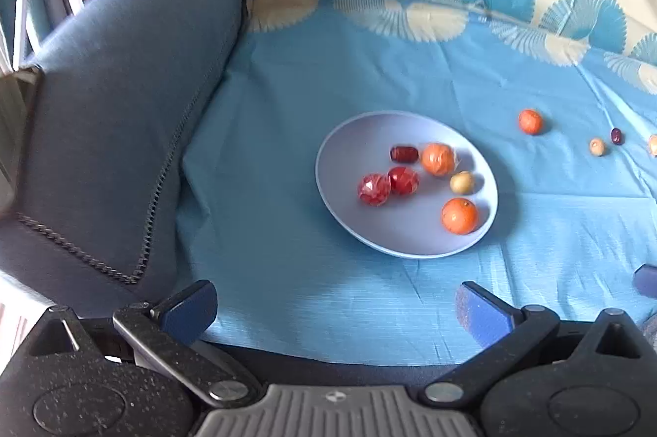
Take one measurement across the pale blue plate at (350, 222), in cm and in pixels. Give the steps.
Actual span ≈ 19.7 cm
Edges: (316, 159), (496, 211)
Span in the image = √((496 - 316)² + (211 - 159)²) = 187 px
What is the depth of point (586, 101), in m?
0.540
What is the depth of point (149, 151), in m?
0.306
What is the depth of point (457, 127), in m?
0.470
